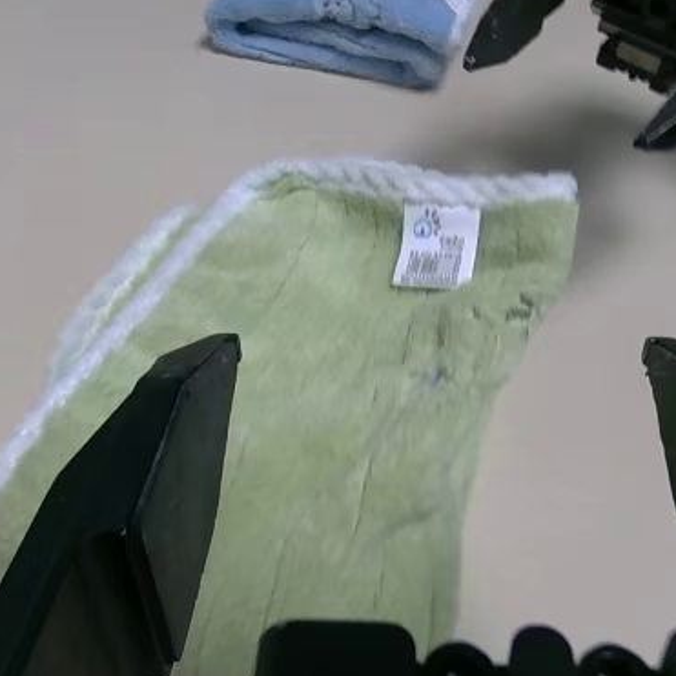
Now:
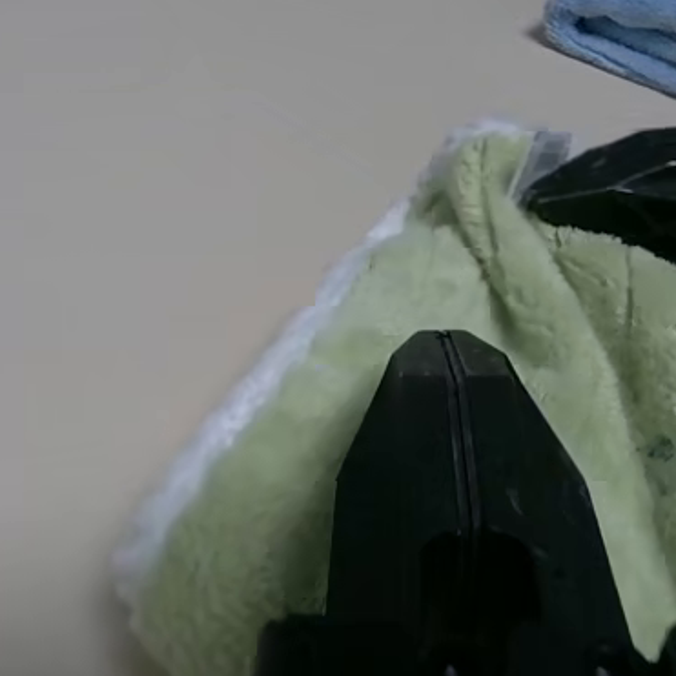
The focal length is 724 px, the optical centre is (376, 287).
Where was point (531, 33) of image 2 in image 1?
[202, 43]
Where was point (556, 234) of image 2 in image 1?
moved
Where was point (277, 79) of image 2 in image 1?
out of view
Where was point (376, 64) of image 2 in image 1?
[64, 110]
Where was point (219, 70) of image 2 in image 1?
out of view
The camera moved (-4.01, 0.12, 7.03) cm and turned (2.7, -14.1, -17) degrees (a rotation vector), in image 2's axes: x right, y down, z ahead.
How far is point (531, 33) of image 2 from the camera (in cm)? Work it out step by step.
In image 1: (202, 43)
Lens distortion: small
With the camera's turn undone = (202, 43) rotated by (-2.7, 14.1, 17) degrees = (453, 71)
Disparity in x = 453 - 531 = -78 px
Pixels from centre = 453 - 376 = 77 px
Depth = (focal length · move right - pixels from centre · move ahead) / disparity = (724 · (-4.01) - 77 · 7.03) / (-78) = (-2903.24 - 541.31) / (-78) = -3444.55 / (-78) = 44.2 cm
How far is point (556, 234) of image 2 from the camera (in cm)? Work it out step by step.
In image 1: it moved, so can't triangulate
Depth by eye ≈ 17.1 cm
